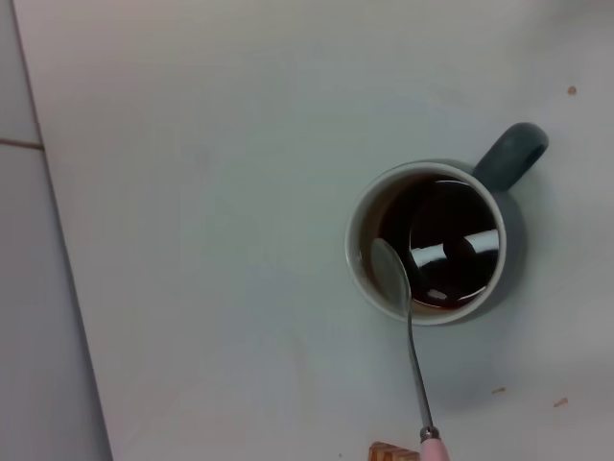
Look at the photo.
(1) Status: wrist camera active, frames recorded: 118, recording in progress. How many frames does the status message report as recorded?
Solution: 118 frames
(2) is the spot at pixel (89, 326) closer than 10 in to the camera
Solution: no
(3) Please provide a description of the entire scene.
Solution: A grey mug with a pale interior stands on a white surface and contains a dark brown liquid. A metal spoon with a pink handle rests in it, extending towards the bottom edge of the photo. A few brown crumbs are scattered on the surface, and part of a brown, textured item is visible at the bottom edge.
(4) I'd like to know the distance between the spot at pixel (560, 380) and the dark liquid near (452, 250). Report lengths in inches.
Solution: 3.7 in
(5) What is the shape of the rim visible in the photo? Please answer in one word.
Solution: Circular
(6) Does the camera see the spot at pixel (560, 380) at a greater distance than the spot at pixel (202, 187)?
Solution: no
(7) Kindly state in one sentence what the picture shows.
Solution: The picture shows a mug of dark liquid with a spoon resting in it on a white surface, viewed from above.
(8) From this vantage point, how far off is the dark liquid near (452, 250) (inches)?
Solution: 13.6 in
